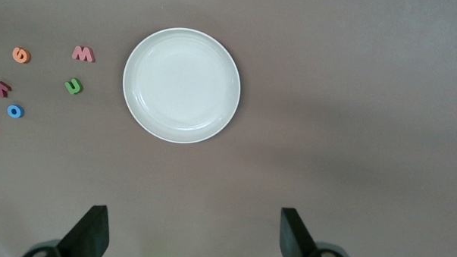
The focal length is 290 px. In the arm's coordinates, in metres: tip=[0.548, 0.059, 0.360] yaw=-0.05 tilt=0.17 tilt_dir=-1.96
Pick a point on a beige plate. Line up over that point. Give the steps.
Beige plate: pixel (180, 85)
Spot straight below the gripper: (219, 85)
Gap right in the image ≈ -0.068 m
Gap up in the image ≈ 0.001 m
Image right, in the arm's axes = (cos(yaw), sin(yaw)) = (cos(-0.05), sin(-0.05)) = (0.999, -0.050)
Image up, in the arm's axes = (-sin(yaw), cos(yaw)) = (0.050, 0.999)
Move = gap right × image right + gap up × image up = -0.068 × (0.999, -0.050) + 0.001 × (0.050, 0.999) = (-0.068, 0.004) m
Target = tip + move = (0.548, 0.059) + (-0.068, 0.004) = (0.480, 0.063) m
Length of the move = √((-0.068)² + 0.004²) = 0.068 m
Lined up before moving (within 0.02 m)? 0.068 ≥ 0.02, so no
